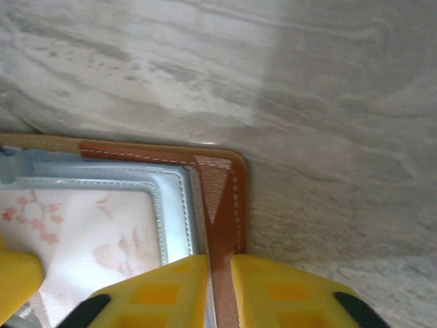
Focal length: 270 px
Question: please estimate depth for the card holder at 224,205
(Unit: cm)
Answer: 8.1 cm

Question: Work out whether, in its camera frame, the gripper shifts up or down to point straight at the card holder at 224,205.
Answer: up

